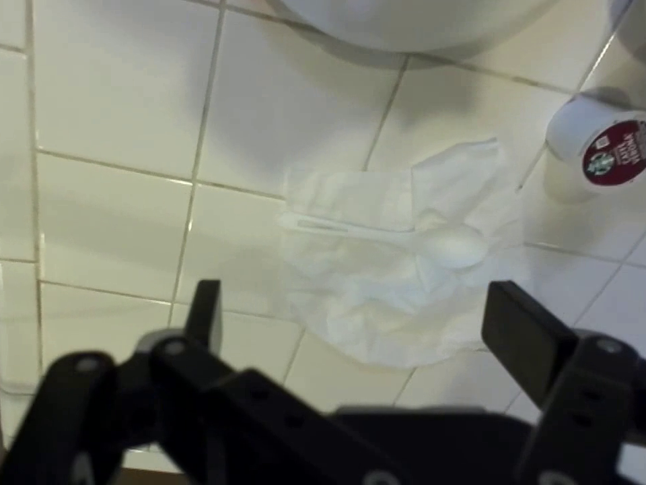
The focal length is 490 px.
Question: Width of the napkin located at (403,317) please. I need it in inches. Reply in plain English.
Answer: The true width of the napkin located at (403,317) is 7.1 inches.

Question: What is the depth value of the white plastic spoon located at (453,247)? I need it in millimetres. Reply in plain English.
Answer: Seen from the camera, the white plastic spoon located at (453,247) lies at a depth of 364 millimetres.

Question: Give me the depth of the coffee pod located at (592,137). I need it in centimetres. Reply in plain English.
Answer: The z-distance from the camera to the coffee pod located at (592,137) is 28.4 centimetres.

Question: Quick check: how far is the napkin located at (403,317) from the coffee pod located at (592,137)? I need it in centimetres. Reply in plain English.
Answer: Measured point to point, the napkin located at (403,317) and the coffee pod located at (592,137) are 18.8 centimetres apart.

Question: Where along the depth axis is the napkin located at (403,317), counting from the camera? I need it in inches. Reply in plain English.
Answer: In this image, the depth of the napkin located at (403,317) is roughly 16.0 inches.

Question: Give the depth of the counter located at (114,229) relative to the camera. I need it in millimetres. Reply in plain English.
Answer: The camera is separated from the counter located at (114,229) by 354 millimetres.

